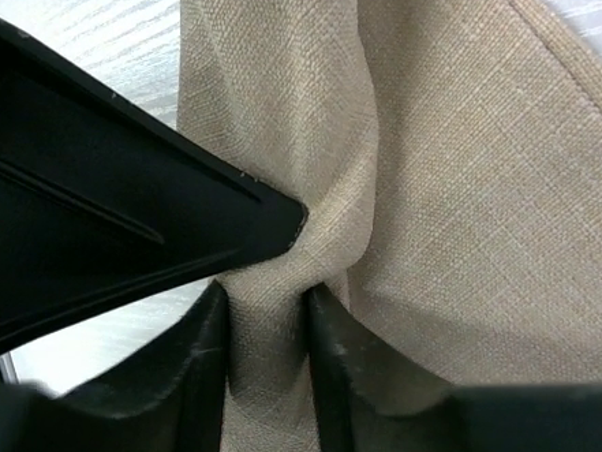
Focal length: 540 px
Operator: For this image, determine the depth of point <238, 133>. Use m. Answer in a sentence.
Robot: It's roughly 0.131 meters from the lens.
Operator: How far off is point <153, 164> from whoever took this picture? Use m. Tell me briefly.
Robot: Looks like 0.117 meters.
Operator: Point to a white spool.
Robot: I can't tell, because I don't see any white spool.
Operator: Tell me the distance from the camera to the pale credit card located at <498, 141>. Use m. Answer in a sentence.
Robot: I can't see the pale credit card here.
